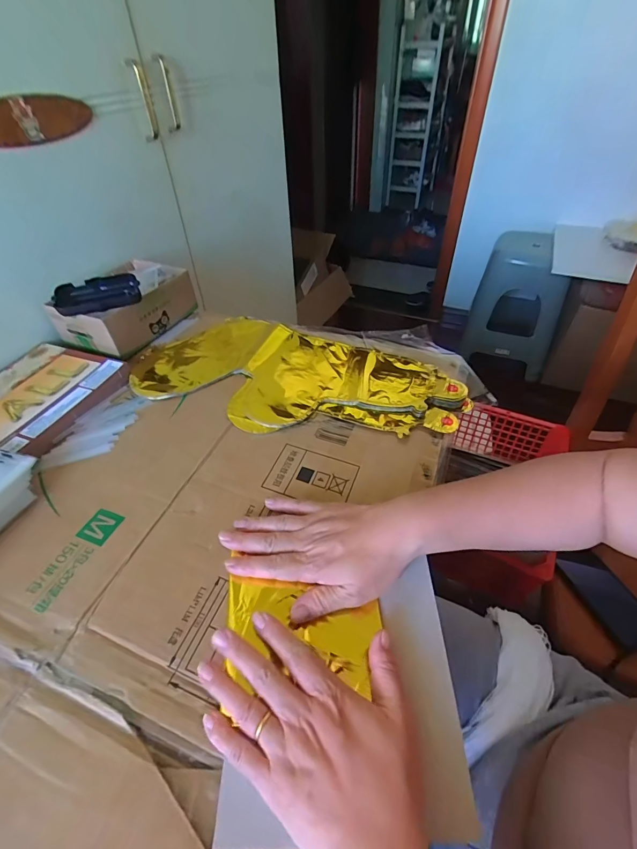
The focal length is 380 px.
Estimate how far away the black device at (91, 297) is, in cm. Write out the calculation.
Edges: (51, 303), (139, 286)
Physical size ≈ 12.7 cm
Size in pixels = √((139 - 51)² + (303 - 286)²) = 90 px
Distance = focal length × physical size / size in pixels = 380 × 12.7 / 90 = 53.6 cm
